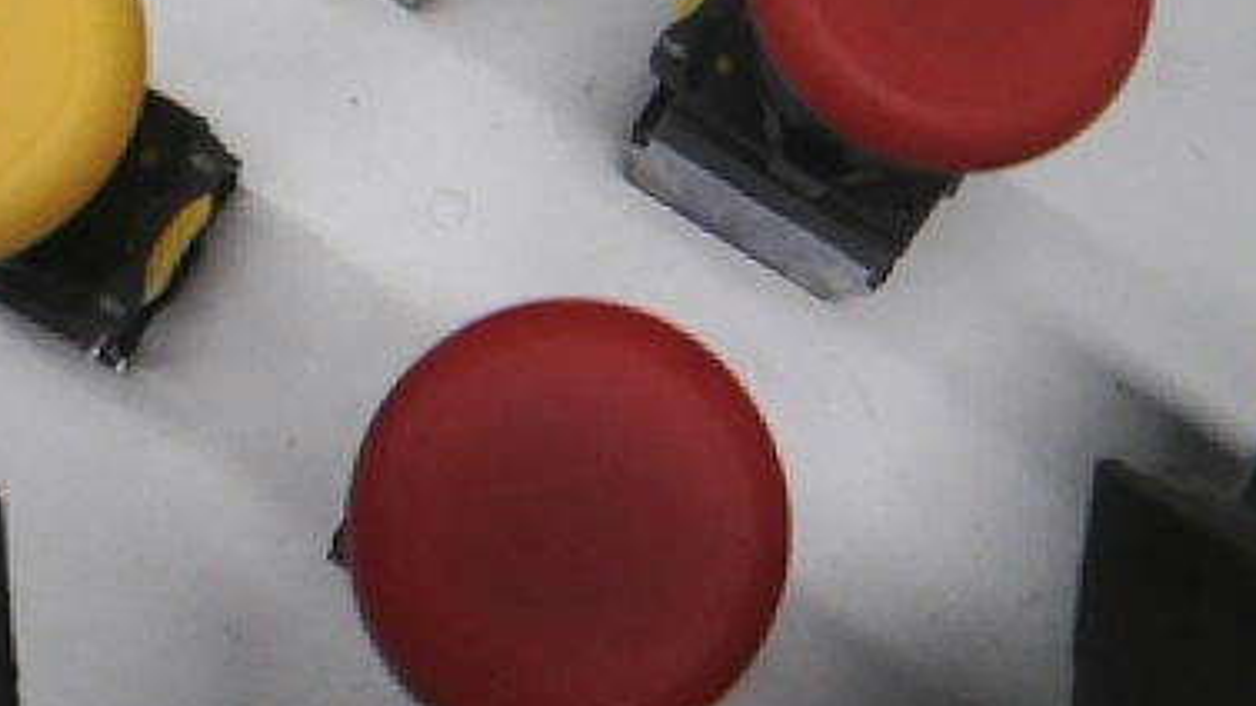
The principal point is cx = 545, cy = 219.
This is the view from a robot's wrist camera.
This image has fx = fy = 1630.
Estimate the offset from the camera to the red button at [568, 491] in cm, expressed along x right, y down, z forward. (0.2, 2.3, 13.9)
